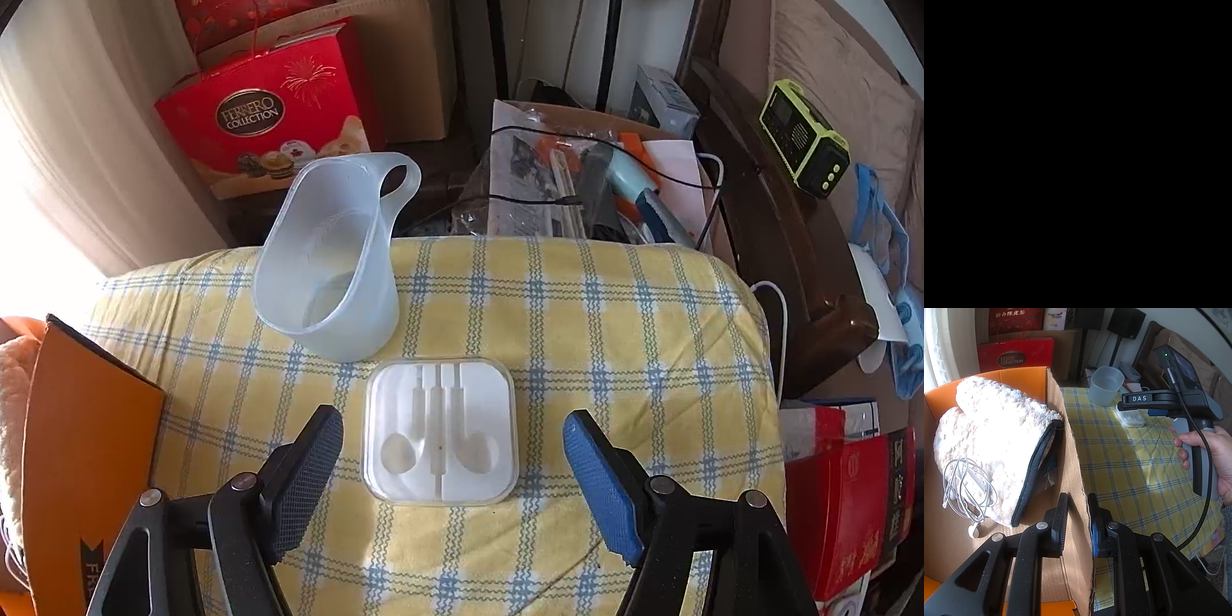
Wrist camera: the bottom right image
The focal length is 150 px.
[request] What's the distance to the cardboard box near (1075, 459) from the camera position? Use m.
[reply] 0.101 m
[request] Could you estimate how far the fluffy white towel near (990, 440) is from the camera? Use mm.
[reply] 142 mm
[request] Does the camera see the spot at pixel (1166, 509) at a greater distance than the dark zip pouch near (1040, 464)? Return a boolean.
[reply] true
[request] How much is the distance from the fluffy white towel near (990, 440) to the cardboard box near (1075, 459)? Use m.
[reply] 0.106 m
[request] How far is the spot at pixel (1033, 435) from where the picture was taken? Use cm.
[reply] 12.0 cm
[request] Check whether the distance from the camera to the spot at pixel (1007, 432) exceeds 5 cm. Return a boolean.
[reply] true
